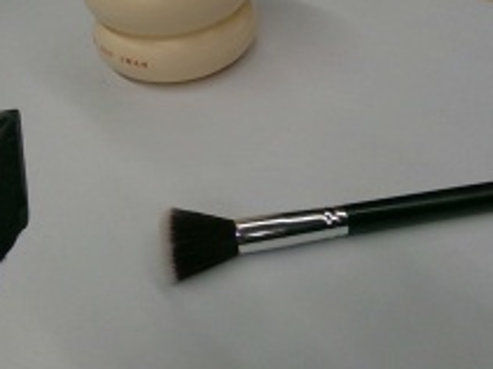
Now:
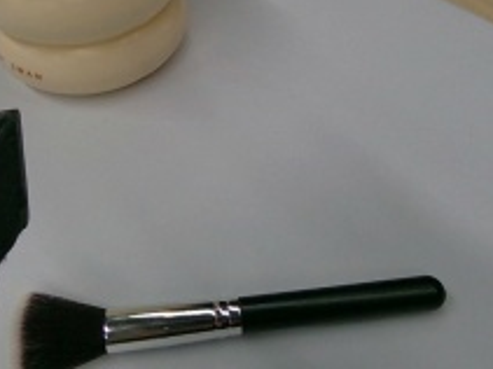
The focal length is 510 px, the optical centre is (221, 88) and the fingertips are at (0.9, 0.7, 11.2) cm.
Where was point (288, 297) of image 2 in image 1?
[385, 203]
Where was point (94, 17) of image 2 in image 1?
[190, 9]
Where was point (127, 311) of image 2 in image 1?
[254, 219]
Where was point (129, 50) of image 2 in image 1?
[216, 40]
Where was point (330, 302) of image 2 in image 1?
[419, 203]
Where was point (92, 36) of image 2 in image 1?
[185, 27]
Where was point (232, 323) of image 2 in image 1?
[340, 223]
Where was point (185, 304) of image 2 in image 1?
[301, 211]
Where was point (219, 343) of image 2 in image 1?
[329, 242]
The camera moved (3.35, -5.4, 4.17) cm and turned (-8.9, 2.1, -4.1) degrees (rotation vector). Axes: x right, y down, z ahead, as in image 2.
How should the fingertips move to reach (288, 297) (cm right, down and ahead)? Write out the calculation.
Same point in image 1: (385, 203)
Lens distortion: small
Corrected for the turn = (385, 203) rotated by (8.9, -2.1, 4.1) degrees = (355, 132)
Shift in y = 132 − 297 = -165 px
Pixels from centre = 132 − 88 = 44 px
Depth = (focal length × move down − pixels from centre × move ahead) ÷ shift = (510 × (-5.4) − 44 × 4.17) ÷ (-165) = (-2754 − 183.48) ÷ (-165) = -2937.48 ÷ (-165) = 17.8 cm
Right of the camera = (x − centre x) × depth ÷ focal length = (288 − 221) × 17.8 ÷ 510 = 2.3 cm
Down from the camera = (y − centre y) × depth ÷ focal length = (297 − 88) × 17.8 ÷ 510 = 7.3 cm
From the fingertips = (right, down, depth) − fingertips = (2.3, 7.3, 17.8) − (0.9, 0.7, 11.2) = (1.4, 6.6, 6.6) cm
Between the fingers? no
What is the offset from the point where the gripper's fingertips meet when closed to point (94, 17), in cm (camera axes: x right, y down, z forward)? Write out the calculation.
Same point in image 1: (190, 9)
Lens distortion: small
Corrected for the turn = (190, 9) rotated by (8.9, -2.1, 4.1) degrees = (179, -78)
Shift in y = -78 − 17 = -95 px
Pixels from centre = -78 − 88 = -166 px
Depth = (focal length × move down − pixels from centre × move ahead) ÷ shift = (510 × (-5.4) − (-166) × 4.17) ÷ (-95) = (-2754 − (-692.22)) ÷ (-95) = -2061.78 ÷ (-95) = 21.7 cm
Right of the camera = (x − centre x) × depth ÷ focal length = (94 − 221) × 21.7 ÷ 510 = -5.4 cm
Down from the camera = (y − centre y) × depth ÷ focal length = (17 − 88) × 21.7 ÷ 510 = -3.0 cm
From the fingertips = (right, down, depth) − fingertips = (-5.4, -3.0, 21.7) − (0.9, 0.7, 11.2) = (-6.3, -3.7, 10.5) cm
Between the fingers? no
